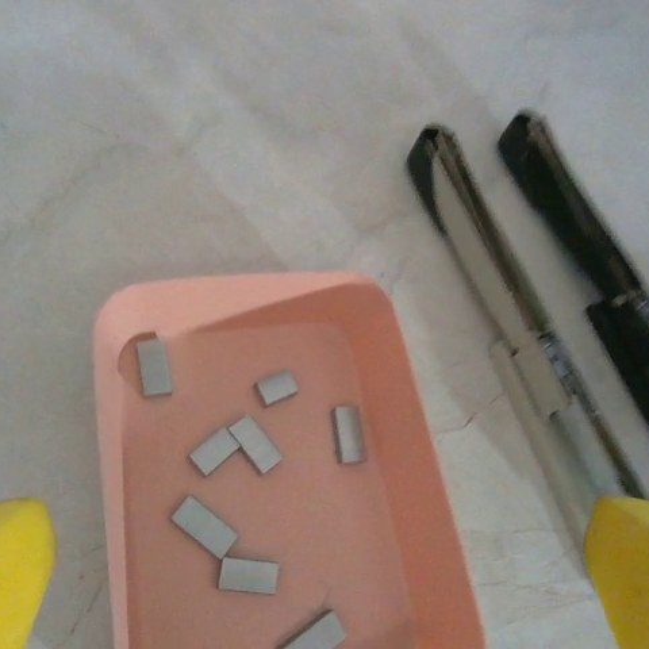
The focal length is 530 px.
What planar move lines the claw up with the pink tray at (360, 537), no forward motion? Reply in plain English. The planar move that aligns the end effector with the pink tray is 2.0 cm to the right and 12.2 cm down.
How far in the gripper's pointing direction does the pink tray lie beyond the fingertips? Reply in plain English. In the gripper's forward direction, the gap from the tips to the pink tray measures 10.8 cm.
